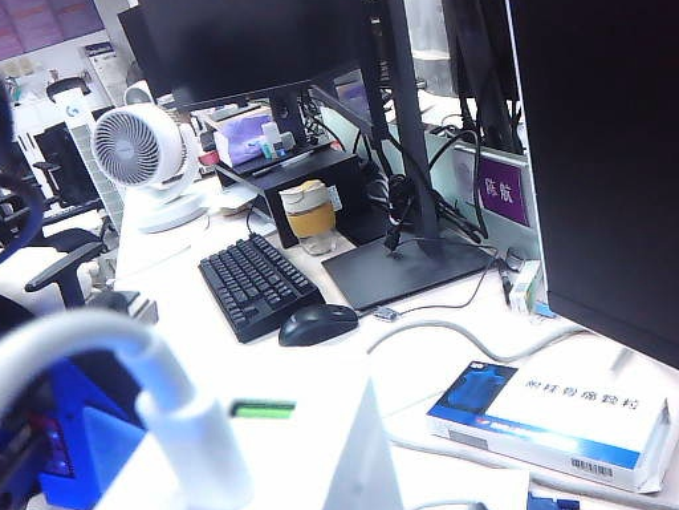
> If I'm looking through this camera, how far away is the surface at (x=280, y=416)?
Its depth is about 3.7 inches.
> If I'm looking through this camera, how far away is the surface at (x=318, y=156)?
Its depth is about 51.2 inches.
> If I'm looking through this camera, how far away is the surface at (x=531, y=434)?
Its depth is about 20.0 inches.
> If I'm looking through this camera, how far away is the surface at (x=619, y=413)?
Its depth is about 19.7 inches.
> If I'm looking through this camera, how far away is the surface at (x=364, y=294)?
Its depth is about 35.0 inches.
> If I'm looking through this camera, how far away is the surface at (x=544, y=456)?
Its depth is about 19.5 inches.
